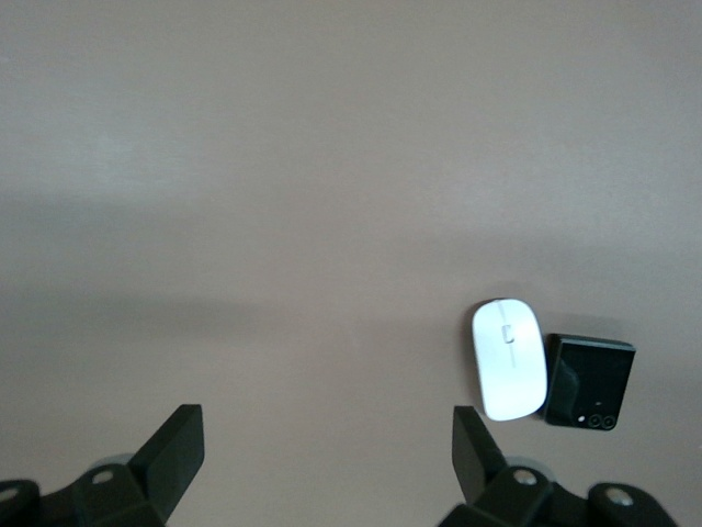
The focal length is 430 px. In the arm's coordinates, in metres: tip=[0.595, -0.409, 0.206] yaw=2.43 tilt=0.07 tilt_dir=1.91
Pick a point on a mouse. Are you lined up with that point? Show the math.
Mouse: at (510, 357)
Where the gripper would land: (327, 310)
Offset right in the image ≈ 0.156 m
Offset up in the image ≈ -0.041 m
Image right, in the arm's axes = (cos(yaw), sin(yaw)) = (cos(2.43), sin(2.43)) = (-0.757, 0.653)
Image up, in the arm's axes = (-sin(yaw), cos(yaw)) = (-0.653, -0.757)
Move = offset right × image right + offset up × image up = 0.156 × (-0.757, 0.653) + (-0.041) × (-0.653, -0.757) = (-0.091, 0.133) m
Goal = tip + move = (0.595, -0.409) + (-0.091, 0.133) = (0.504, -0.276) m
Distance to move = √((-0.091)² + 0.133²) = 0.161 m
Lined up (within 0.02 m)? 0.161 ≥ 0.02, so no
